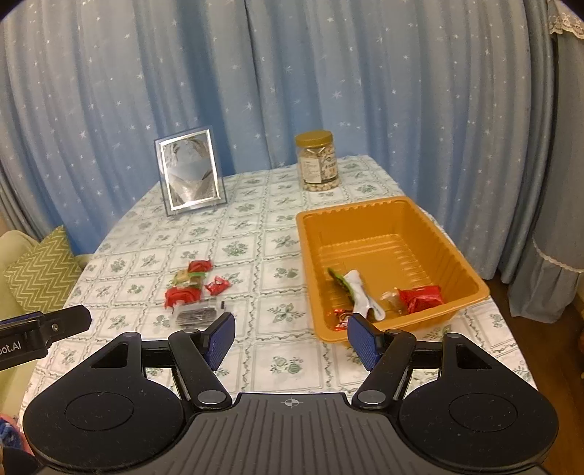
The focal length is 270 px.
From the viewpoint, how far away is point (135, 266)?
53.7 centimetres

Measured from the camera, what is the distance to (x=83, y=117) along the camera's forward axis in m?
0.721

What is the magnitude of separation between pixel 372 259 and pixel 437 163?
0.686 m

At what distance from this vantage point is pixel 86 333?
38.8cm

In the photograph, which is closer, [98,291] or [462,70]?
[98,291]

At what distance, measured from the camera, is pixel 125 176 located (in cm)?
91.0

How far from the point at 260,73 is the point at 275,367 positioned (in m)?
0.805

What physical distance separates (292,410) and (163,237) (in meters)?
0.645

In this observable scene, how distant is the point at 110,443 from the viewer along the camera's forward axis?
0.035 meters

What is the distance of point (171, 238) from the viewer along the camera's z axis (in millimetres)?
599

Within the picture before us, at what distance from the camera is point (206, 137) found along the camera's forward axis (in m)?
0.637

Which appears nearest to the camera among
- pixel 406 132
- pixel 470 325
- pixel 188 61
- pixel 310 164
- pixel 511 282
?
pixel 470 325

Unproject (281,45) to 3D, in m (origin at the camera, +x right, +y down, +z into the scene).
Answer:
(-0.029, -0.661, 0.692)

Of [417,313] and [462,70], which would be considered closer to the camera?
[417,313]

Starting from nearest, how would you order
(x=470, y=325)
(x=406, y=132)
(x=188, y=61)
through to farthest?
(x=470, y=325) < (x=188, y=61) < (x=406, y=132)

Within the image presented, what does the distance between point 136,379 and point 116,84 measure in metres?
1.056

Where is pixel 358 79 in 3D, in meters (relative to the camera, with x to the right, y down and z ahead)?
(0.210, -0.540, 0.712)

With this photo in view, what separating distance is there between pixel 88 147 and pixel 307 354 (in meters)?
1.082

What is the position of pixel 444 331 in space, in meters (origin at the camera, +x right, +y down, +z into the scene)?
(0.198, 0.102, 0.304)

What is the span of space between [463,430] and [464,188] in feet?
4.241

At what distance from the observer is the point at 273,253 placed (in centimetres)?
50.0

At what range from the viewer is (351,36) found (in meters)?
0.625

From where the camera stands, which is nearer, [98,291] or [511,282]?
[98,291]
